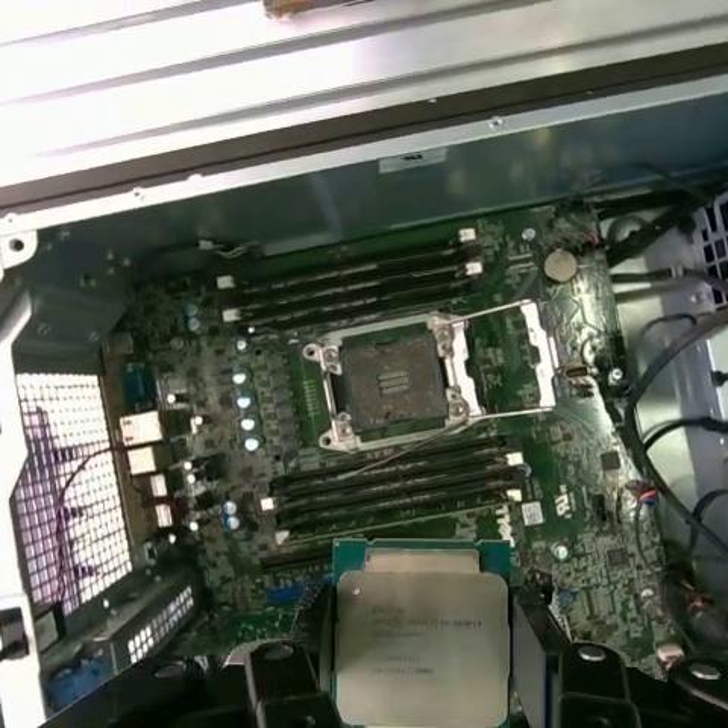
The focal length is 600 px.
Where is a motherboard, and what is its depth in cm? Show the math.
Pixel: (410, 382)
Endpoints: (179, 484), (617, 436)
Size in the image = √((617 - 179)² + (484 - 436)²) = 441 px
Actual size ≈ 27.2 cm
Depth = focal length · actual size / size in the image = 600 · 27.2 / 441 = 37.0 cm
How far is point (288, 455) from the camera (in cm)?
37.3
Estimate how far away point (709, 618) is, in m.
0.35
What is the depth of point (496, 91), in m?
0.22
